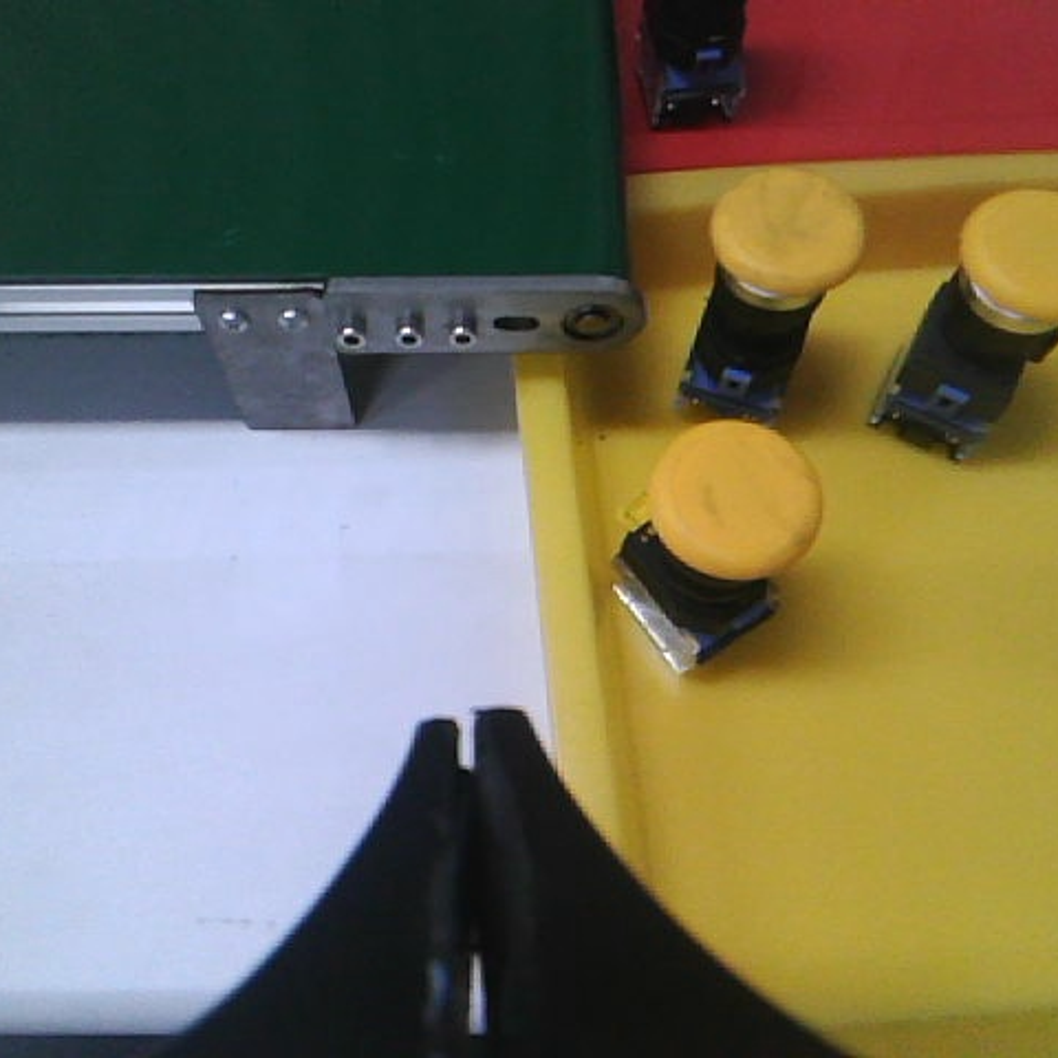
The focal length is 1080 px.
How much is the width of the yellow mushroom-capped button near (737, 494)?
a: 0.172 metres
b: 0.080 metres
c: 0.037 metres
c
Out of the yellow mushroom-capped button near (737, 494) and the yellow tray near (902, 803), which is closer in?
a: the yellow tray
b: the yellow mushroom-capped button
b
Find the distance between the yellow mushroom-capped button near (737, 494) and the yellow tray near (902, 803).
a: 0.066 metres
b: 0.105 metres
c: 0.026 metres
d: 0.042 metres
b
